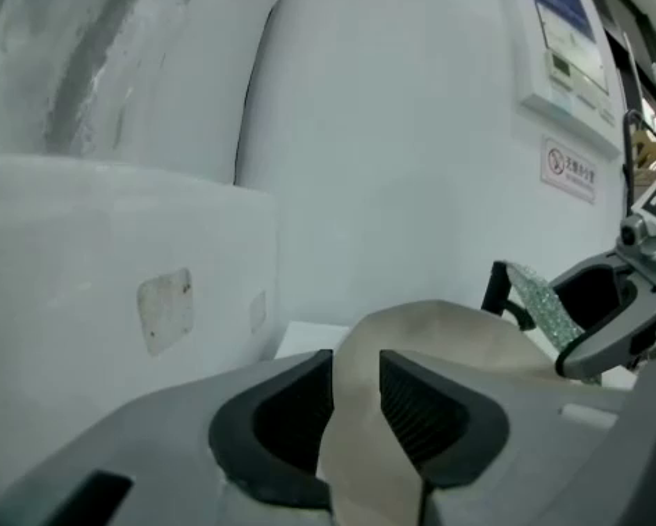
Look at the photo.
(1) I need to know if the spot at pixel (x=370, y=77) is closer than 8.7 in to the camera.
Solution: No
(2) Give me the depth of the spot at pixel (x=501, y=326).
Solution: The spot at pixel (x=501, y=326) appears at a camera distance of 9.4 in.
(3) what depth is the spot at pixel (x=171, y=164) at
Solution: In this image, the depth of the spot at pixel (x=171, y=164) is roughly 8.0 in.
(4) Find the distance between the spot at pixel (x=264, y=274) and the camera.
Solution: The distance between the lens and the spot at pixel (x=264, y=274) is 13.9 in.
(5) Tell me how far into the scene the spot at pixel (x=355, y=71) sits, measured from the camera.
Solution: The spot at pixel (x=355, y=71) sits 12.2 in from the camera.
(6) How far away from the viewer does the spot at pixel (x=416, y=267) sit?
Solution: The z-distance from the camera to the spot at pixel (x=416, y=267) is 15.1 in.
